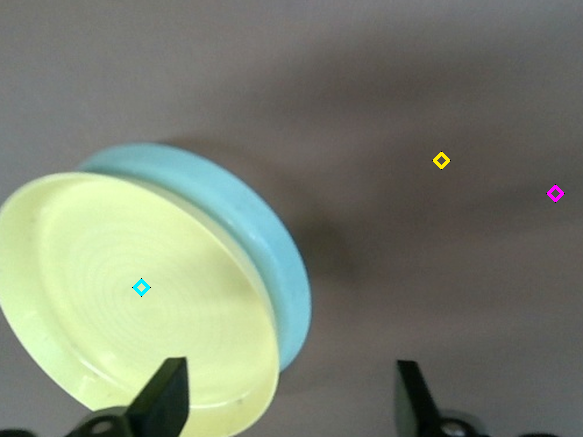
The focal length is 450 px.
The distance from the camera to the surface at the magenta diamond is 203 millimeters.
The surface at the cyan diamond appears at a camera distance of 263 millimeters.
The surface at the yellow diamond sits 215 millimeters from the camera.
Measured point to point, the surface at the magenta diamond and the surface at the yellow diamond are 55 millimeters apart.
